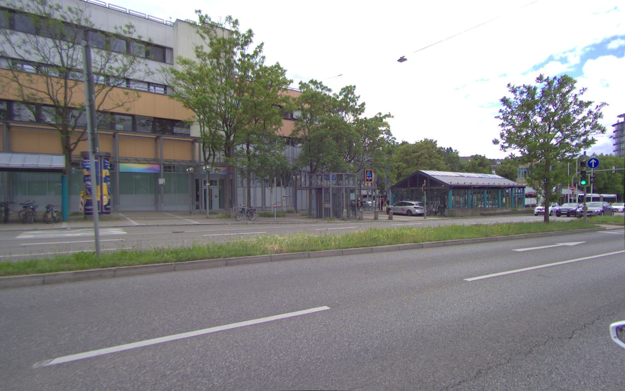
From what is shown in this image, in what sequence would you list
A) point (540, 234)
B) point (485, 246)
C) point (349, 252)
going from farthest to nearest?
point (540, 234) → point (485, 246) → point (349, 252)

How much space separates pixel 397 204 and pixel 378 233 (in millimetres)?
24271

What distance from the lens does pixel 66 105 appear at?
26.5 m

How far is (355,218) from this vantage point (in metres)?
24.1

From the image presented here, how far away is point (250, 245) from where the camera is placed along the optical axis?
303 inches

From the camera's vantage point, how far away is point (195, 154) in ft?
109

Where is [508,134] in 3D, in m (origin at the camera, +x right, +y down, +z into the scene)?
(9.43, -2.96, 15.60)

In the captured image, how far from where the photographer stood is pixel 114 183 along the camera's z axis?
28.2 metres

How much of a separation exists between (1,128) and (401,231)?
27.9 m

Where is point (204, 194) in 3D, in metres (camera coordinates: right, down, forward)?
(-9.70, -0.33, 28.27)

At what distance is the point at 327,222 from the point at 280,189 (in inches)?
649

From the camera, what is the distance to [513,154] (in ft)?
50.7

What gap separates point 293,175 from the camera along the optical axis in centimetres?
3437

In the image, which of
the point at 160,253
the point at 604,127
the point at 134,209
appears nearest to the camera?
the point at 160,253

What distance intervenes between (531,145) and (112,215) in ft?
81.1

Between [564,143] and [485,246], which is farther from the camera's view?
[564,143]

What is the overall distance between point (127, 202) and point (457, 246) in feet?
94.5

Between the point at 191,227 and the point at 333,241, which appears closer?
the point at 333,241

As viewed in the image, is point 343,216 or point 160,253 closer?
point 160,253

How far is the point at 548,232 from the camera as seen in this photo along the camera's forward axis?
1366cm

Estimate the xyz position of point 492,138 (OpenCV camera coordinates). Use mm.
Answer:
(9205, -2930, 16629)

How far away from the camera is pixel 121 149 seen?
94.0 feet

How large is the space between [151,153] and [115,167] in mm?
4373
